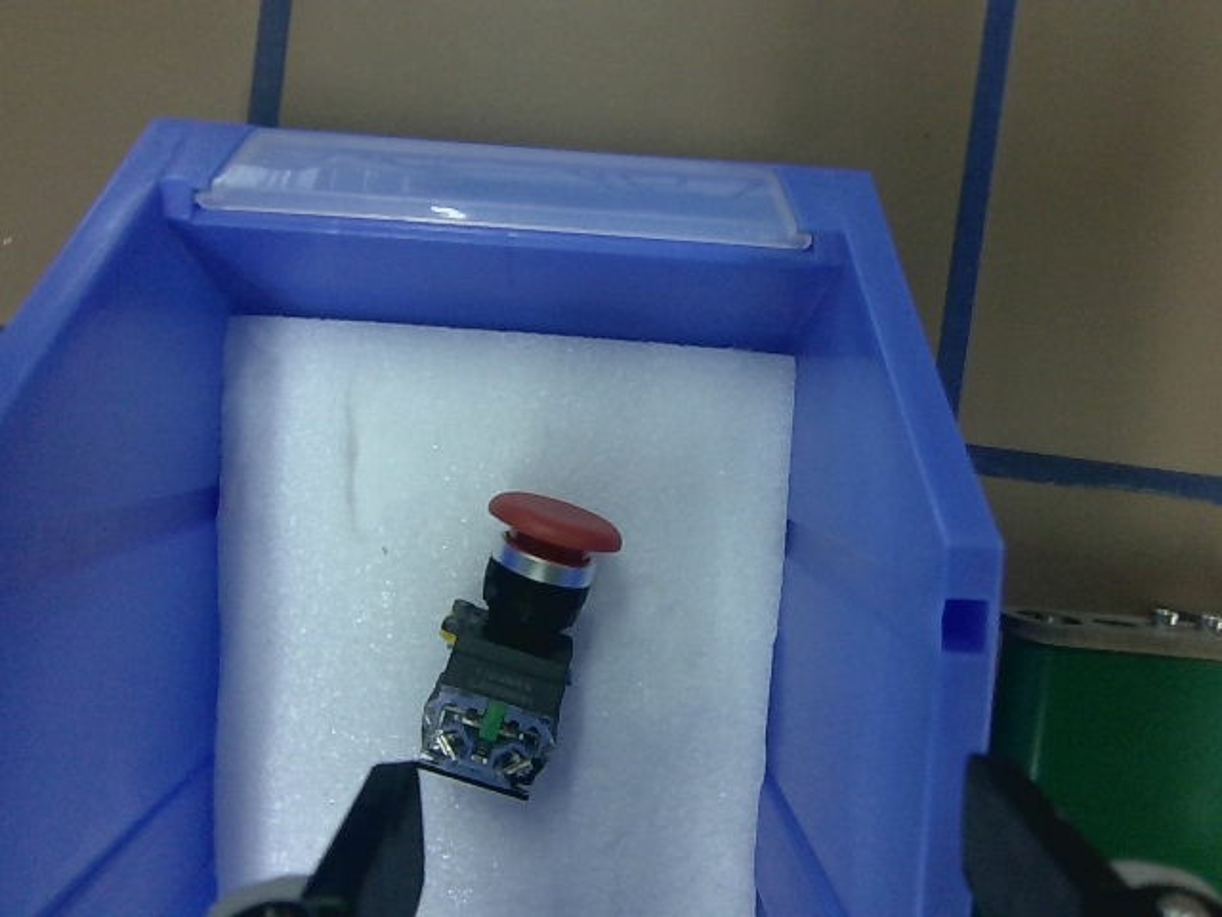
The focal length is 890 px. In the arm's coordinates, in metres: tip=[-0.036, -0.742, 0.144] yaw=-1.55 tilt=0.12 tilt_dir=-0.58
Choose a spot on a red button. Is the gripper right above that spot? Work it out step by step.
Red button: pixel (558, 524)
Where the gripper would land: (635, 642)
Offset right in the image ≈ -0.023 m
Offset up in the image ≈ 0.040 m
Image right, in the arm's axes = (cos(yaw), sin(yaw)) = (cos(-1.55), sin(-1.55)) = (0.021, -1.000)
Image up, in the arm's axes = (-sin(yaw), cos(yaw)) = (1.000, 0.021)
Move = offset right × image right + offset up × image up = -0.023 × (0.021, -1.000) + 0.040 × (1.000, 0.021) = (0.040, 0.024) m
Goal = tip + move = (-0.036, -0.742) + (0.040, 0.024) = (0.004, -0.718) m
Distance to move = √(0.040² + 0.024²) = 0.047 m
Lined up (within 0.02 m)? 0.047 ≥ 0.02, so no
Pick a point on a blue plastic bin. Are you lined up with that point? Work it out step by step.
Blue plastic bin: pixel (111, 348)
Where the gripper would land: (635, 642)
Offset right in the image ≈ -0.125 m
Offset up in the image ≈ 0.086 m
Image right, in the arm's axes = (cos(yaw), sin(yaw)) = (cos(-1.55), sin(-1.55)) = (0.021, -1.000)
Image up, in the arm's axes = (-sin(yaw), cos(yaw)) = (1.000, 0.021)
Move = offset right × image right + offset up × image up = -0.125 × (0.021, -1.000) + 0.086 × (1.000, 0.021) = (0.083, 0.127) m
Goal = tip + move = (-0.036, -0.742) + (0.083, 0.127) = (0.047, -0.615) m
Distance to move = √(0.083² + 0.127²) = 0.152 m
Lined up (within 0.02 m)? 0.152 ≥ 0.02, so no
